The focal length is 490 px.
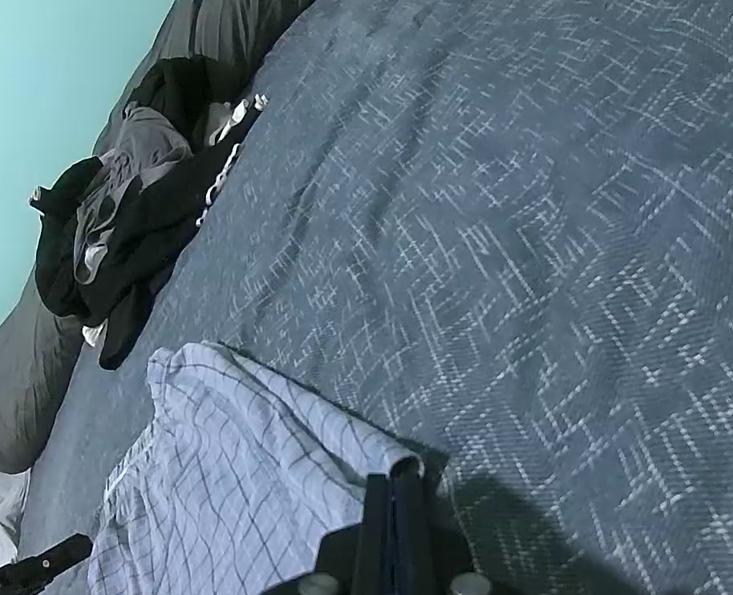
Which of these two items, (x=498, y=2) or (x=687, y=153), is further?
(x=498, y=2)

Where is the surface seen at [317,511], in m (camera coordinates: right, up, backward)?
(-0.017, -0.072, -0.156)

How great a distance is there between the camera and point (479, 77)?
0.690 feet

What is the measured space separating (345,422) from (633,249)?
109 mm

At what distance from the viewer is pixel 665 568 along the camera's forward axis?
0.073 meters

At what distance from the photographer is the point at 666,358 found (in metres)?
0.097

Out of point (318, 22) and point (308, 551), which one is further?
point (318, 22)

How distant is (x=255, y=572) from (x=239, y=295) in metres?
0.176

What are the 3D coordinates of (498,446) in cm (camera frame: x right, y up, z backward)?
(3.5, -3.9, -12.4)

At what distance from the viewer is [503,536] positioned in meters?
0.110

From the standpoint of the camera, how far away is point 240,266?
1.152 ft

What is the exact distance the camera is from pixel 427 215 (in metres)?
0.196

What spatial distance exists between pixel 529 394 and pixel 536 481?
24 millimetres

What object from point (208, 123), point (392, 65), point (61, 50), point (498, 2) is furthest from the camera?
point (61, 50)

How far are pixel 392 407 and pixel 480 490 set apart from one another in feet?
0.155

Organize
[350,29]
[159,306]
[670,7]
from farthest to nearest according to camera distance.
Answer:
[159,306] > [350,29] > [670,7]

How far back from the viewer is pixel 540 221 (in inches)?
5.79

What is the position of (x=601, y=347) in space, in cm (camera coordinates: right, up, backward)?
(5.8, -1.1, -11.2)

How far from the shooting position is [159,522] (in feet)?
0.812

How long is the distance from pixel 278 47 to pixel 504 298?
71.4 centimetres

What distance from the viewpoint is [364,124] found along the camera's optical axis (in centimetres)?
28.3

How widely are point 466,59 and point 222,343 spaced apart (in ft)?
0.706

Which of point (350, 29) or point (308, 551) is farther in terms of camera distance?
point (350, 29)
